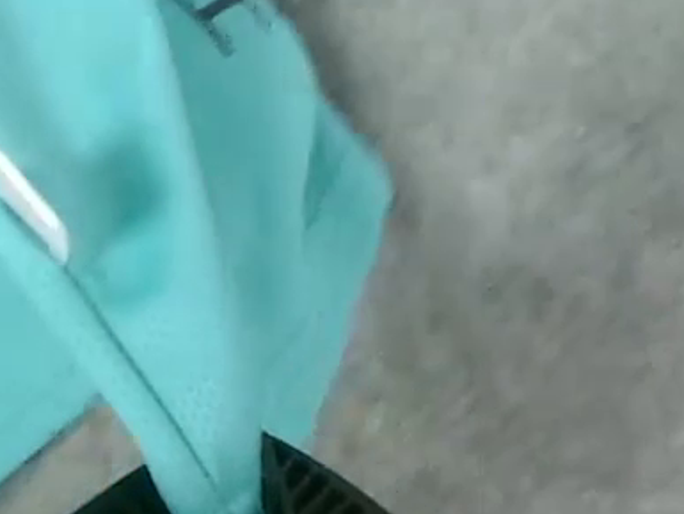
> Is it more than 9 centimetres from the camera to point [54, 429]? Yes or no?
yes
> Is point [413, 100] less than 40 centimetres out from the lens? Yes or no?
yes
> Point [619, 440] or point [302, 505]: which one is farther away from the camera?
point [619, 440]
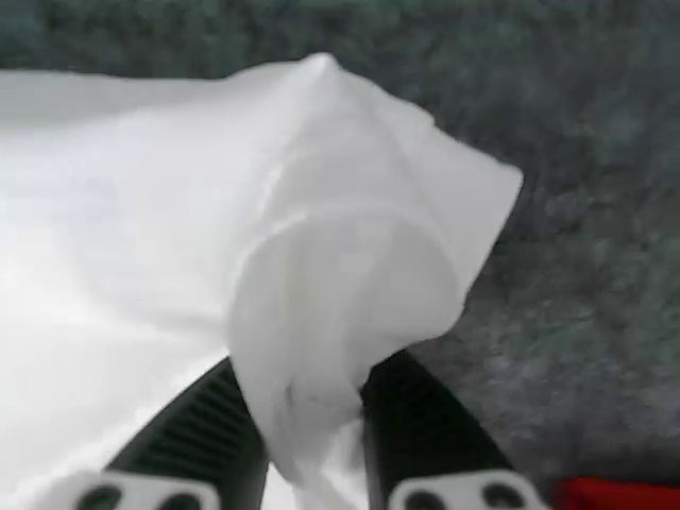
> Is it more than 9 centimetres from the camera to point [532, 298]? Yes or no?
yes
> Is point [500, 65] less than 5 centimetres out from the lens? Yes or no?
no
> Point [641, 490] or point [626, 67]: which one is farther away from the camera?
point [641, 490]
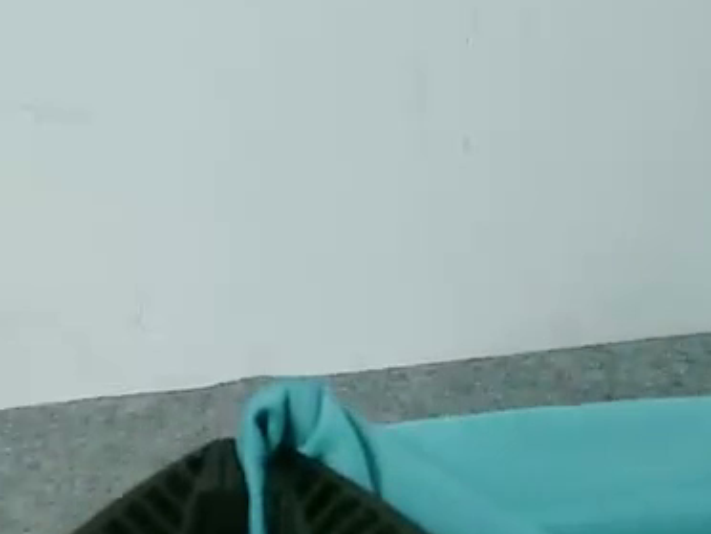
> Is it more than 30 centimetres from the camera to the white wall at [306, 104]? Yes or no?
yes
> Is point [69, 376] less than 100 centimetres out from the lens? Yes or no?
yes
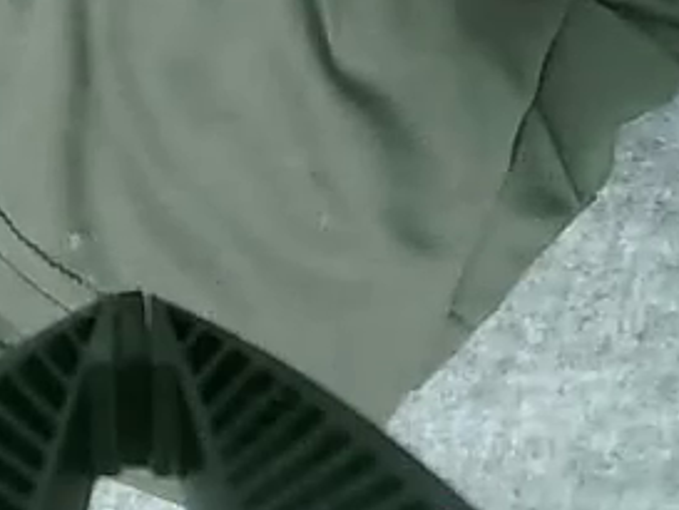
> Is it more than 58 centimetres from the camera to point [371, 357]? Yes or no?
no
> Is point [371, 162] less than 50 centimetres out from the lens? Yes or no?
yes
